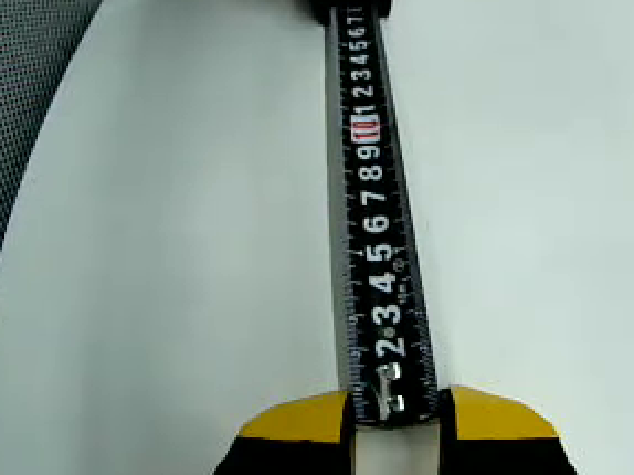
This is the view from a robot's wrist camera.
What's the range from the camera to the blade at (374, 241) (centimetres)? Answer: From where the picture was taken, the blade at (374, 241) is about 14.7 cm away.
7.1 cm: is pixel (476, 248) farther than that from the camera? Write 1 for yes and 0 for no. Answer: 1
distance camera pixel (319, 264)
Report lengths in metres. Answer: In camera coordinates, pixel (319, 264) has a depth of 0.160 m.
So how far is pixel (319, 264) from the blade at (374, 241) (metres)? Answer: From pixel (319, 264) to the blade at (374, 241) it is 0.023 m.
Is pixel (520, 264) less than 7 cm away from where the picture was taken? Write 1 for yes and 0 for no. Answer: 0
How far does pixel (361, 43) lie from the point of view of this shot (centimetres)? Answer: From the lens, pixel (361, 43) is about 19.3 cm away.
